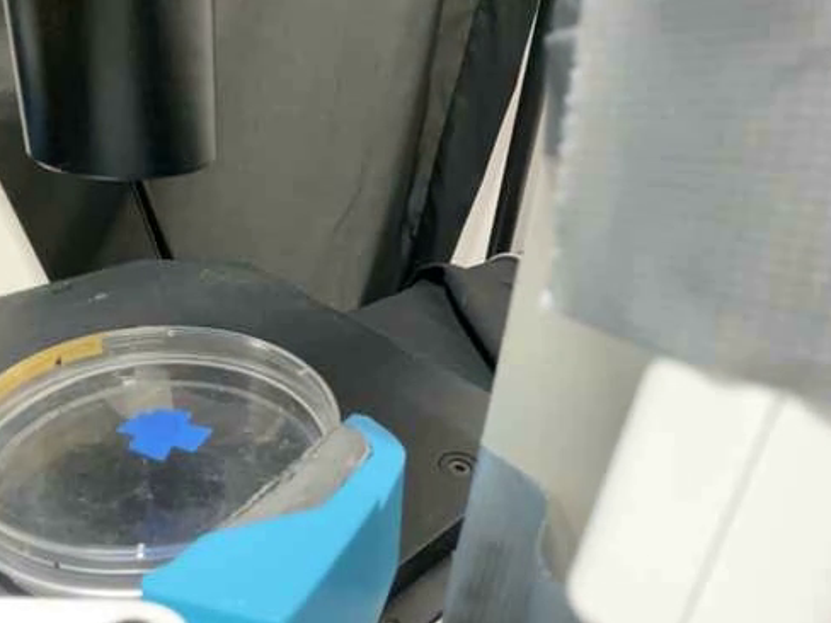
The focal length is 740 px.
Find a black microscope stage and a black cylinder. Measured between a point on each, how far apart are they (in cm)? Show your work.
Black microscope stage: at (404, 382), depth ~ 25.4 cm
Black cylinder: at (114, 68), depth ~ 16.1 cm
Difference across the image ~ 9.7 cm
Depth difference = 25.4 - 16.1 = 9.3 cm
Distance = sqrt(difference across the image**2 + depth difference**2) = sqrt(9.7**2 + 9.3**2) = 13.4 cm
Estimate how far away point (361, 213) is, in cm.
108.9
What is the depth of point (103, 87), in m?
0.163
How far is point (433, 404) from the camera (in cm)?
24.5
